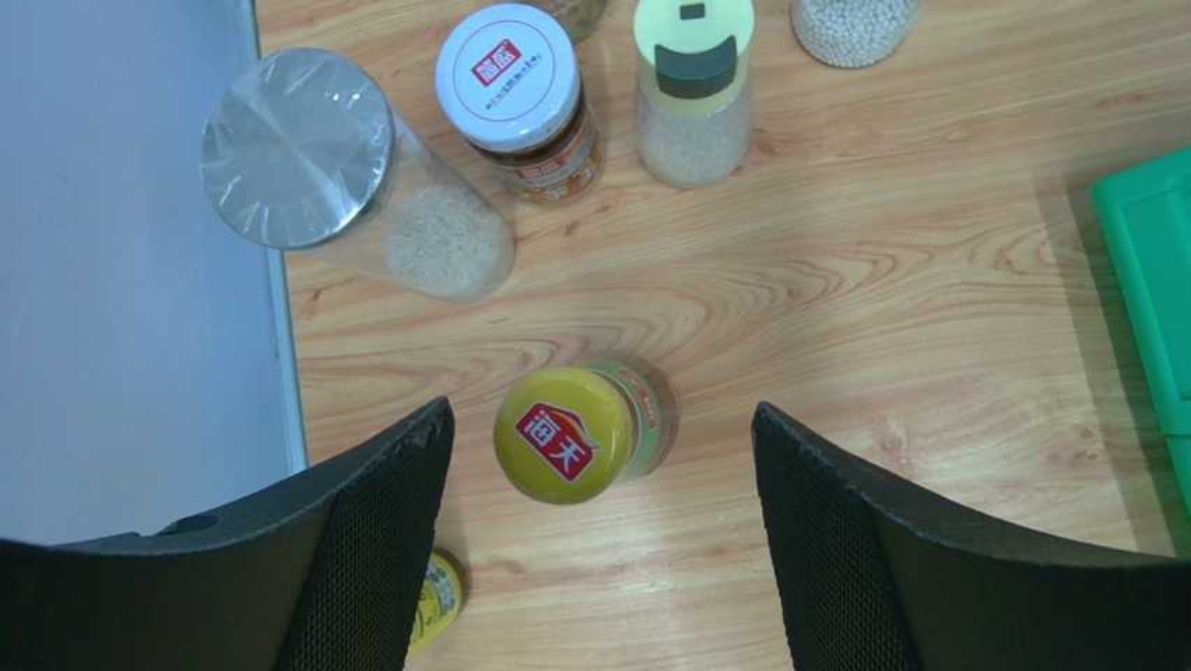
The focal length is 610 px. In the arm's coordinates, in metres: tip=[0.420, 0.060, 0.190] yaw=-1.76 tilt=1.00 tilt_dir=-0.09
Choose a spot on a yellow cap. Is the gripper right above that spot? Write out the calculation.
Yellow cap: at (564, 418)
Going straight down, the gripper lands at: (601, 415)
Error right in the image: about -0.007 m
Error up in the image: about 0.000 m
Image right, in the arm's axes = (cos(yaw), sin(yaw)) = (cos(-1.76), sin(-1.76)) = (-0.188, -0.982)
Image up, in the arm's axes = (-sin(yaw), cos(yaw)) = (0.982, -0.188)
Move = error right * image right + error up * image up = -0.007 * (-0.188, -0.982) + 0.000 * (0.982, -0.188) = (0.001, 0.007) m
New position = tip + move = (0.420, 0.060) + (0.001, 0.007) = (0.421, 0.067) m
Distance to move = sqrt(0.001^2 + 0.007^2) = 0.007 m
Lined up (within 0.02 m)? 0.007 < 0.02, so yes
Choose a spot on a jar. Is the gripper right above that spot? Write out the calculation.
Jar: at (506, 76)
Going straight down, the gripper lands at: (601, 415)
Error right in the image: about -0.055 m
Error up in the image: about 0.140 m
Image right, in the arm's axes = (cos(yaw), sin(yaw)) = (cos(-1.76), sin(-1.76)) = (-0.188, -0.982)
Image up, in the arm's axes = (-sin(yaw), cos(yaw)) = (0.982, -0.188)
Move = error right * image right + error up * image up = -0.055 * (-0.188, -0.982) + 0.140 * (0.982, -0.188) = (0.148, 0.028) m
New position = tip + move = (0.420, 0.060) + (0.148, 0.028) = (0.568, 0.088) m
Distance to move = sqrt(0.148^2 + 0.028^2) = 0.151 m
Lined up (within 0.02 m)? 0.151 >= 0.02, so no
